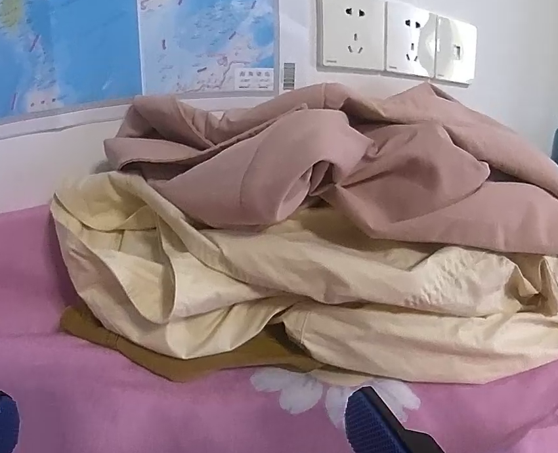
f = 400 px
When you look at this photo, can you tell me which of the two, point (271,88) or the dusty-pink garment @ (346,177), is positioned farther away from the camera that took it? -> Point (271,88)
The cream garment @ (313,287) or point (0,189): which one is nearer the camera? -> The cream garment @ (313,287)
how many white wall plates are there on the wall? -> three
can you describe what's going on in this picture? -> a rumpled pile of clothes or fabric in pink, cream and mustard brown sits on a pink sheet with a white flower print. behind it is a white wall with a map and some white sockets. the dark blue tips of a gripper poke in at the bottom.
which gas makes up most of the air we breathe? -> nitrogen
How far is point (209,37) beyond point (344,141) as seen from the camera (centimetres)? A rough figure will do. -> About 13 cm
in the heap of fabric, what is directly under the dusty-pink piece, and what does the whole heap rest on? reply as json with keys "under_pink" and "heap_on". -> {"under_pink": "cream fabric", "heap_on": "pink sheet with a flower print"}
